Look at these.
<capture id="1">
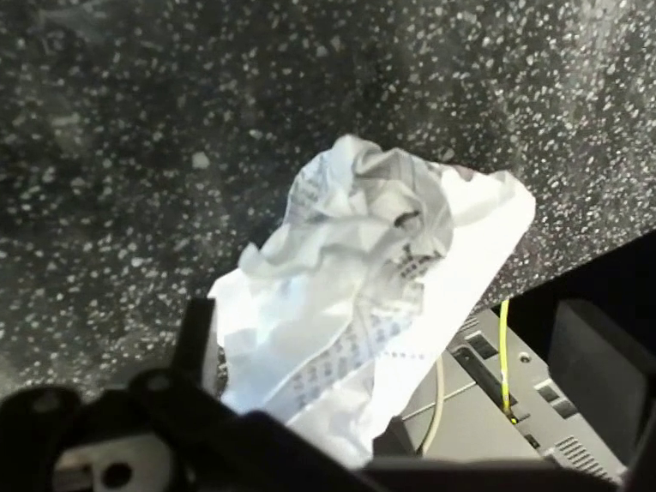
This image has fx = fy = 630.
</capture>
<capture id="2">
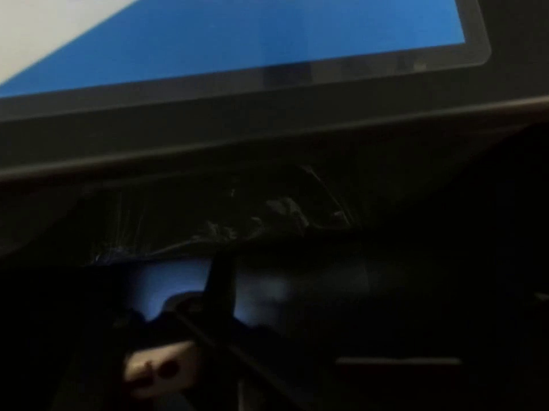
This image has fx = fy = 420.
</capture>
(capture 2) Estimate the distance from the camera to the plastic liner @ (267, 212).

around 52.6cm

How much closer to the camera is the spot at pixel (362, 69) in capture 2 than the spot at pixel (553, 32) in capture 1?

6.7cm

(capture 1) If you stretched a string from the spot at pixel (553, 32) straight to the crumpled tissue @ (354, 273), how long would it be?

around 10.2cm

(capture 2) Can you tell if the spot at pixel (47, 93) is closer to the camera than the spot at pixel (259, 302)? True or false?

true

